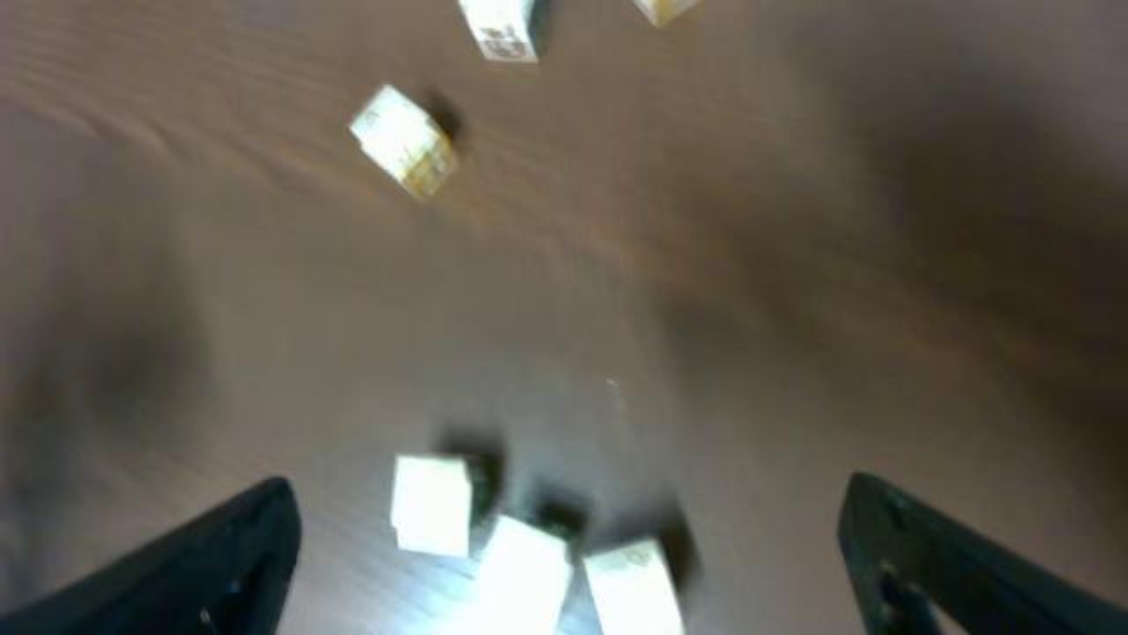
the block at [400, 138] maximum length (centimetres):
5.1
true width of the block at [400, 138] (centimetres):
3.3
